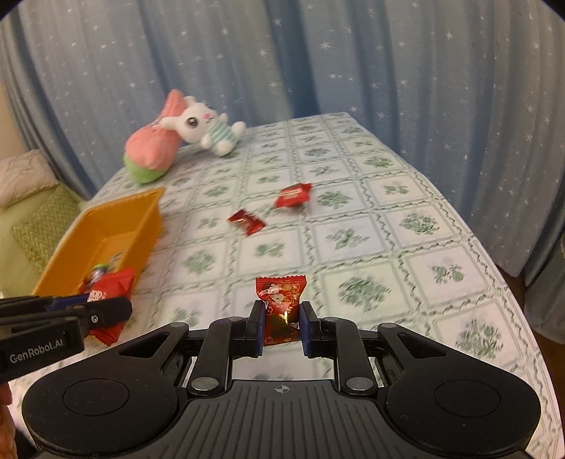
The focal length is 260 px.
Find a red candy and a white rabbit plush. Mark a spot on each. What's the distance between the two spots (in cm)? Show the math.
Red candy: at (295, 195), depth ~ 36.5 cm
White rabbit plush: at (198, 123), depth ~ 53.5 cm
Difference in the image plane ~ 29.2 cm
Depth difference = 53.5 - 36.5 = 17.0 cm
Distance = sqrt(difference in the image plane**2 + depth difference**2) = sqrt(29.2**2 + 17.0**2) = 33.8 cm
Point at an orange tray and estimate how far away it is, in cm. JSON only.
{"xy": [122, 228], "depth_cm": 43.7}
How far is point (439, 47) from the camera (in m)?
0.488
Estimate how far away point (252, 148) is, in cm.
59.8
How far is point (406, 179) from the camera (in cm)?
38.8
